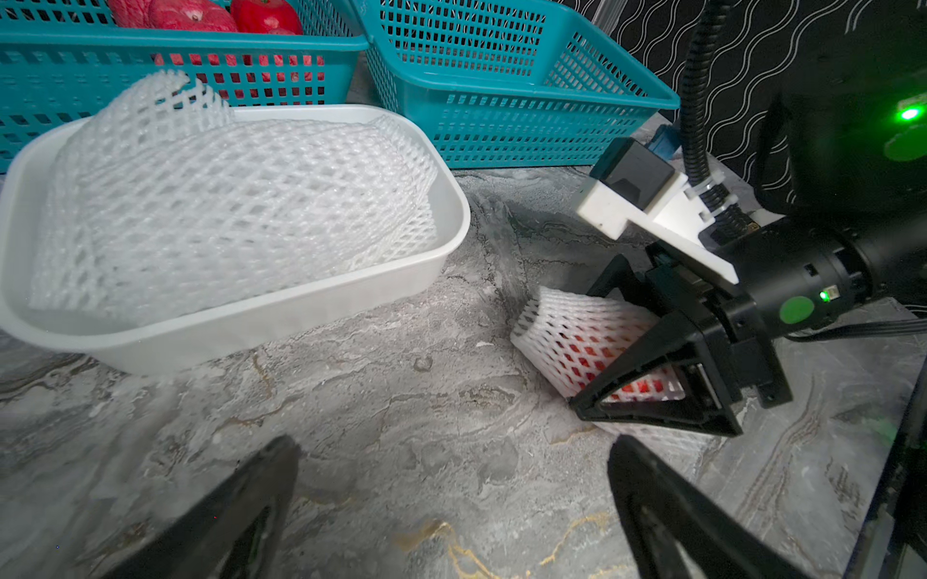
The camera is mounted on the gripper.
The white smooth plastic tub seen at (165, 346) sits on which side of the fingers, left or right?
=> Looks like left.
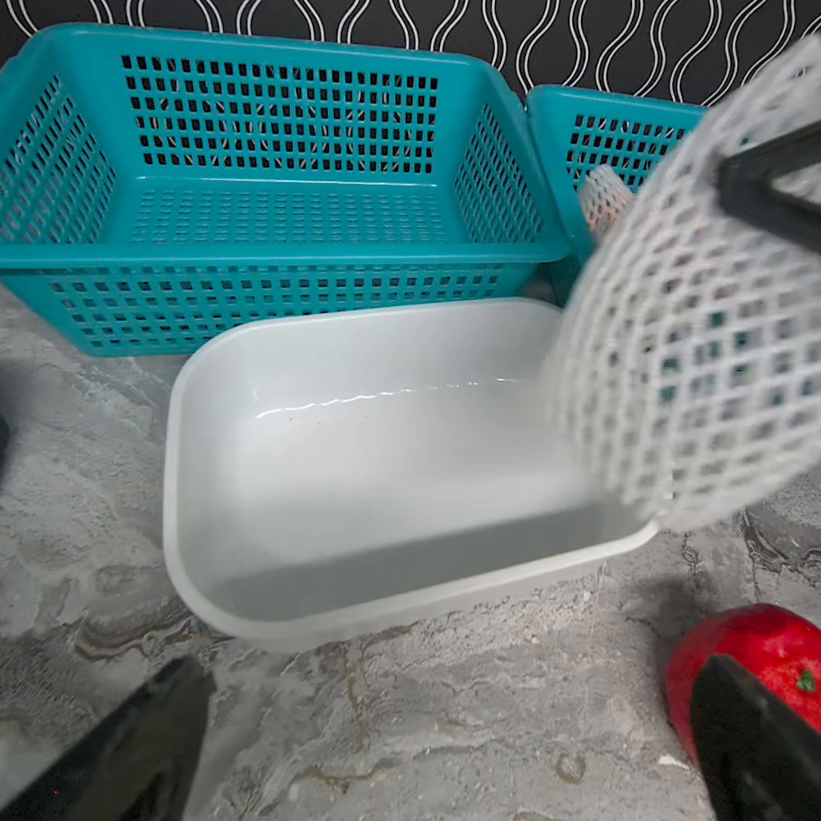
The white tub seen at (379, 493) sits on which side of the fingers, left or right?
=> Looks like left.
